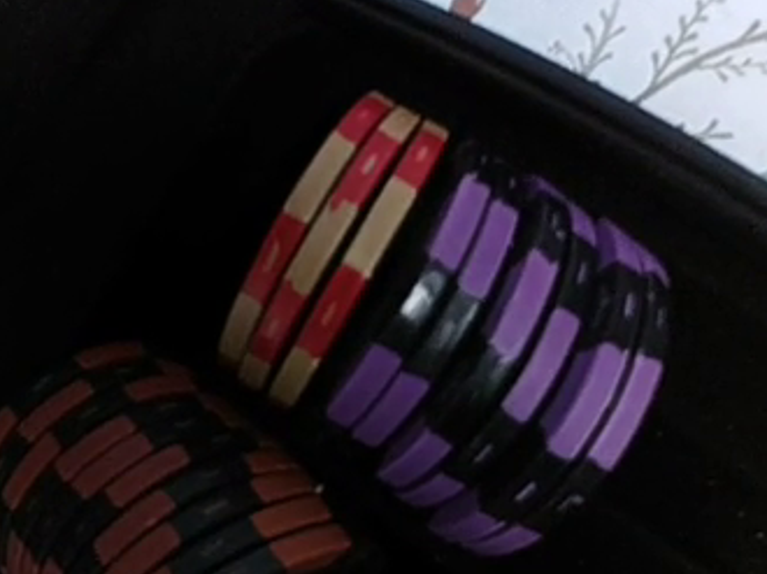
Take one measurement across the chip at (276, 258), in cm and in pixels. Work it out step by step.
Real size ~ 3.5 cm
Edges: (219, 354), (375, 93)
Apparent size = sqrt((375 - 219)**2 + (354 - 93)**2) = 304 px
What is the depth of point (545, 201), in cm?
7.8
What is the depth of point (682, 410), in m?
0.093
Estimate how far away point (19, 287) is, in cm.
10.1
